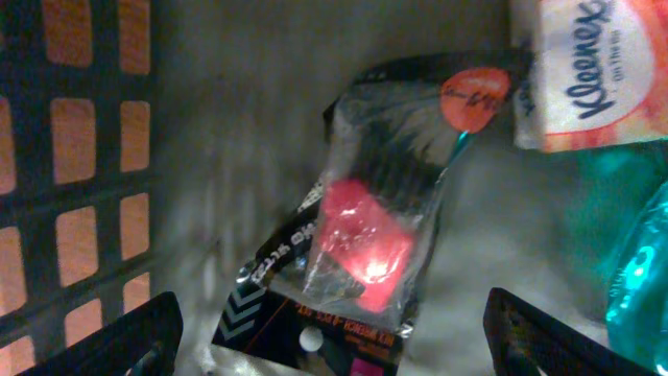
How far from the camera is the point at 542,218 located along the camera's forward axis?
0.415 ft

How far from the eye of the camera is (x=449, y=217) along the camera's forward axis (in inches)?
5.24

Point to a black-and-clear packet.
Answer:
(355,240)

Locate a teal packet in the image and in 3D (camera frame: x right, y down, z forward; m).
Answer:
(637, 260), at (0.105, 0.025, 0.116)

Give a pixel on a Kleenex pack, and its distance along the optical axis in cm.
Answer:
(590, 68), 8.9 cm

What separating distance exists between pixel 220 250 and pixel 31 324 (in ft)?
0.220

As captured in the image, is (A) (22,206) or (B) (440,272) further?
(B) (440,272)

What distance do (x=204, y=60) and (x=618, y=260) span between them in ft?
0.571

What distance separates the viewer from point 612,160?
11.8 cm

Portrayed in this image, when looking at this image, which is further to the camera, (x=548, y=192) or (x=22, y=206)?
(x=548, y=192)

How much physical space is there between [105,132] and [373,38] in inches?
3.89

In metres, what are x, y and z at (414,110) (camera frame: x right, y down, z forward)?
(0.024, -0.023, 0.101)

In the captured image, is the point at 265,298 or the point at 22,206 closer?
the point at 22,206

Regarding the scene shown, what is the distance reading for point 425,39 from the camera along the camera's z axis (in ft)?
0.396

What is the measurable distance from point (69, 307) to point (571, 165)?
182 millimetres

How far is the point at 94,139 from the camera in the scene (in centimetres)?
11.0

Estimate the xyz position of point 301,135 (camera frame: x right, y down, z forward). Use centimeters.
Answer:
(-1.4, -2.1, 13.7)

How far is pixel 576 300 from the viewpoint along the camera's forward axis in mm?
131

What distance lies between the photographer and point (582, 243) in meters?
0.126

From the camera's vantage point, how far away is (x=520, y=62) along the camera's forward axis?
100 millimetres
